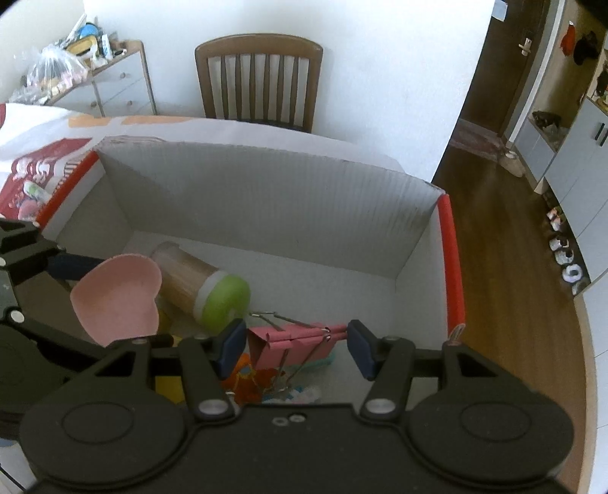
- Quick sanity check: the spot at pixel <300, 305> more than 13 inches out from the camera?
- No.
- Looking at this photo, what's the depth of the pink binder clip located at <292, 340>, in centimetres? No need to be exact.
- Around 13 centimetres.
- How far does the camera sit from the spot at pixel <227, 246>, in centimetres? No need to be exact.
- Around 26 centimetres.
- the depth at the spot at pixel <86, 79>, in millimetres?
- Around 594 millimetres.
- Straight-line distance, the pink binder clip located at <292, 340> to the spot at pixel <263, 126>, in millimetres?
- Around 349 millimetres.
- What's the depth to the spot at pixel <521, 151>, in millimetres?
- Around 1798 millimetres.
